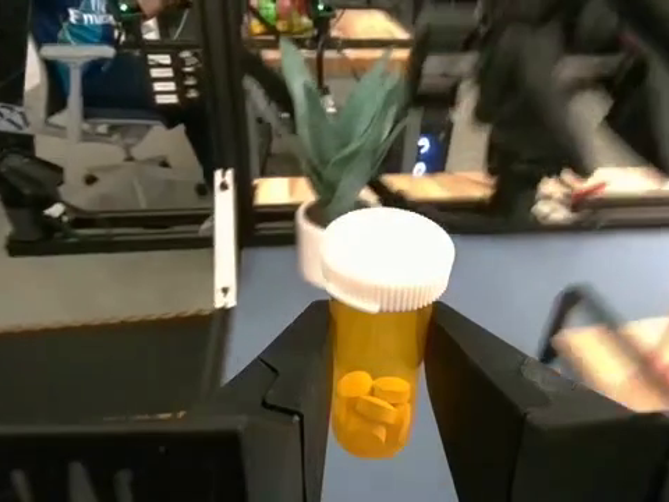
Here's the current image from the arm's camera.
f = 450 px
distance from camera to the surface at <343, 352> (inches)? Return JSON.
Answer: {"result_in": 3.8}
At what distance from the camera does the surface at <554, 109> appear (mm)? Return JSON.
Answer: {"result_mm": 210}
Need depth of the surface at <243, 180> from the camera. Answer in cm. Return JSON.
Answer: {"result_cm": 52.2}
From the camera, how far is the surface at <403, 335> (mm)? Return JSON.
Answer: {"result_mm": 91}
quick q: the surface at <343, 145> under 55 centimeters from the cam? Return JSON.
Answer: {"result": true}
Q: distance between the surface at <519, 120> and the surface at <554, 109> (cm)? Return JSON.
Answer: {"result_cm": 2.5}
